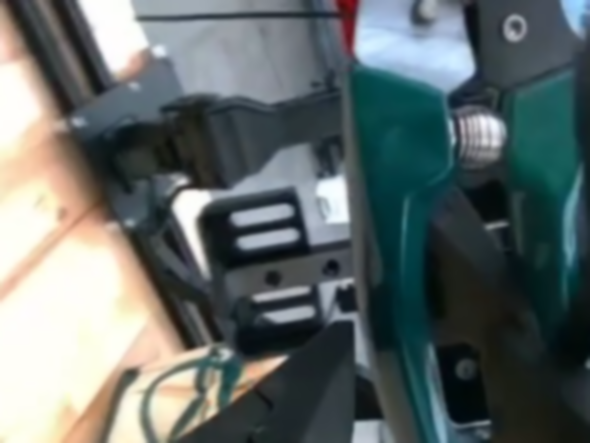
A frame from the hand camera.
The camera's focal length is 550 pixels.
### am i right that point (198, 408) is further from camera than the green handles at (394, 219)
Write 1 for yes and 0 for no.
1

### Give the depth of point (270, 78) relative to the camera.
Approx. 3.430 m

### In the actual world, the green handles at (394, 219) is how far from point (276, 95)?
Approx. 3.452 m

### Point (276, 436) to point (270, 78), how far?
Approx. 3.485 m

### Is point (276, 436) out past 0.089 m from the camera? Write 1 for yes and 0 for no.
0

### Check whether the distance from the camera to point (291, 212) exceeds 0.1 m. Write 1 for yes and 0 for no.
1

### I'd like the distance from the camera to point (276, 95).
Approx. 3.467 m

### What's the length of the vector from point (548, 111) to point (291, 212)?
Approx. 0.110 m

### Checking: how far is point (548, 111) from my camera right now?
Approx. 0.097 m

